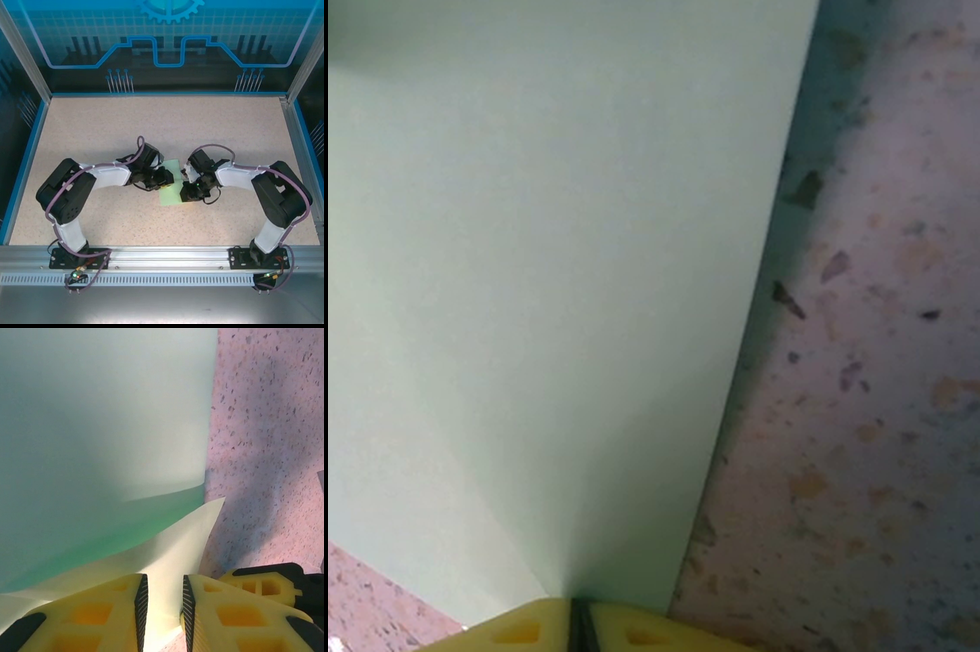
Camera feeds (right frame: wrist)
What's the left-right separation from the fingertips to the sheet @ (x=505, y=269)? A rough figure will do. Reply in plain English. -> 1 centimeter to the left.
Please tell me if, in the camera image, the end effector must shift up or down to be aimed at the sheet @ (x=505, y=269). Reply in plain English. -> Head up to aim at the sheet @ (x=505, y=269).
Guess how far the sheet @ (x=505, y=269) is from the lens. A rough figure will do. Reply in plain English. -> It's about 8 centimeters away.
